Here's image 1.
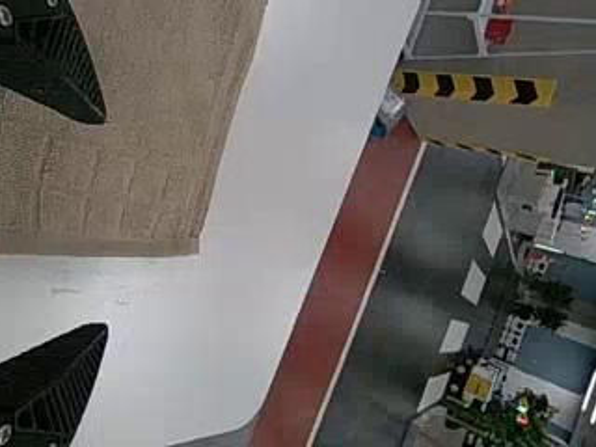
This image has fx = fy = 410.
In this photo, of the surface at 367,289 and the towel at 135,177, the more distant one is the surface at 367,289.
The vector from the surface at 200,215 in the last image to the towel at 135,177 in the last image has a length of 0.067 m.
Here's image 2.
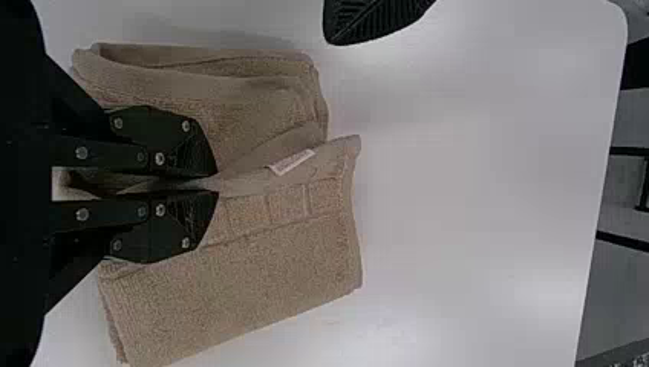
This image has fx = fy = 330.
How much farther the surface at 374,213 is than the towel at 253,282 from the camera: 0.083 m.
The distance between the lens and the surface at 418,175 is 0.347 m.
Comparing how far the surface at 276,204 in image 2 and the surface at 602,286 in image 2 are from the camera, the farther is the surface at 602,286 in image 2.
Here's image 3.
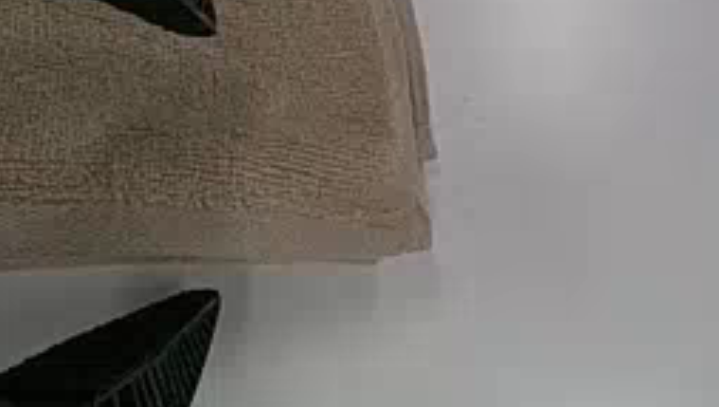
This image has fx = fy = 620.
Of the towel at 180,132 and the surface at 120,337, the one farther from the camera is the towel at 180,132.
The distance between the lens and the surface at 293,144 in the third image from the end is 0.424 m.
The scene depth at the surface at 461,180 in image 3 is 0.249 m.
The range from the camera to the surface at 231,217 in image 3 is 0.190 m.
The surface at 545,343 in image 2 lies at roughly 0.468 m from the camera.
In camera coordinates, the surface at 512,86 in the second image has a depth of 0.380 m.
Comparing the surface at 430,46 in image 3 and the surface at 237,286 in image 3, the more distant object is the surface at 430,46 in image 3.
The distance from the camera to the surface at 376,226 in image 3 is 0.212 m.
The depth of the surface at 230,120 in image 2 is 0.231 m.
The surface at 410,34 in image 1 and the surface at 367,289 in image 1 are 1.765 m apart.
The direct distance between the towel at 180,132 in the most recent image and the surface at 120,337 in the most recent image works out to 0.060 m.
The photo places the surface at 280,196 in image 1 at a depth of 0.430 m.
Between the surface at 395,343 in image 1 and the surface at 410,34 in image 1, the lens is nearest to the surface at 410,34 in image 1.
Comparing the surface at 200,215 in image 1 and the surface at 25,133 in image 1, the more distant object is the surface at 200,215 in image 1.
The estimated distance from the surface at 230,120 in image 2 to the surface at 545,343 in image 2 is 0.521 m.
